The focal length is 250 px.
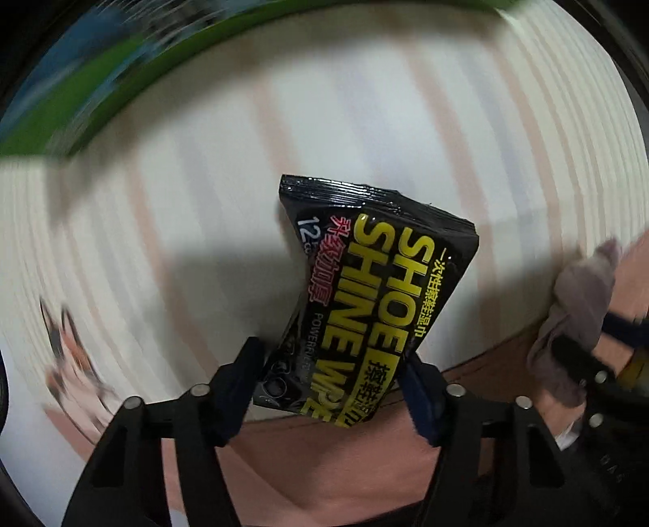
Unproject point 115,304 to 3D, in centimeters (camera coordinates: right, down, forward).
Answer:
(-12.5, 1.8, 10.9)

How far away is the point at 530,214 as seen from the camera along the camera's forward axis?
93mm

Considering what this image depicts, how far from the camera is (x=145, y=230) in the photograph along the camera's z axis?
9.8 centimetres

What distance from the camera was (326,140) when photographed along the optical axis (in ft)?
0.292

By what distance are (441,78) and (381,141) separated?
4.9cm

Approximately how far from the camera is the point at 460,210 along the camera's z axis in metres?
0.094

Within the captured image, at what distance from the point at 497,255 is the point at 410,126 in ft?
0.233

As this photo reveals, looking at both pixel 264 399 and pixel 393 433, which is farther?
pixel 393 433

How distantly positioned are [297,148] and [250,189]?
25 millimetres

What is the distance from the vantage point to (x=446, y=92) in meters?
0.081

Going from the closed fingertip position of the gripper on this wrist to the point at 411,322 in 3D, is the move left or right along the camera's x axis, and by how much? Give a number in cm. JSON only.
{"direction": "right", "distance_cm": 3.1}

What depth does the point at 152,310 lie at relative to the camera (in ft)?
0.356

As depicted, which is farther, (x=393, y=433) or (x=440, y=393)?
(x=393, y=433)

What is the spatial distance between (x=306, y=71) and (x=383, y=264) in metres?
0.088

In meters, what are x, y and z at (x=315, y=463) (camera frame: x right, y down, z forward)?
(-0.007, 0.130, 0.135)

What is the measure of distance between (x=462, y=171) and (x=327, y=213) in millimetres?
65

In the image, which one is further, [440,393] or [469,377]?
[469,377]

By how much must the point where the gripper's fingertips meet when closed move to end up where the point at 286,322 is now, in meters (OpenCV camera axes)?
(-0.017, -0.013, -0.023)

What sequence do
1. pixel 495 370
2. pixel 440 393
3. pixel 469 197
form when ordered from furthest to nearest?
pixel 495 370 > pixel 469 197 > pixel 440 393

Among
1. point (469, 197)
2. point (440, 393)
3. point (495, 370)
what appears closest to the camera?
point (440, 393)

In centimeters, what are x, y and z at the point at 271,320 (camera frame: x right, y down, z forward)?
(-2.4, 2.0, 10.8)

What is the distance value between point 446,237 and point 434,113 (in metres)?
0.058

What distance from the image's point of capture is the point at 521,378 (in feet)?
0.385

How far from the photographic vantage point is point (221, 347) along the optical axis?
11.2 centimetres

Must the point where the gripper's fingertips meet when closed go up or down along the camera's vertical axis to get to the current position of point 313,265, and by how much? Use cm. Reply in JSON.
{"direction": "up", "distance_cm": 3.8}

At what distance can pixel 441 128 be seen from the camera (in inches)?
3.38

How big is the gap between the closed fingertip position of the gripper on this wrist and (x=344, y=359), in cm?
4.2
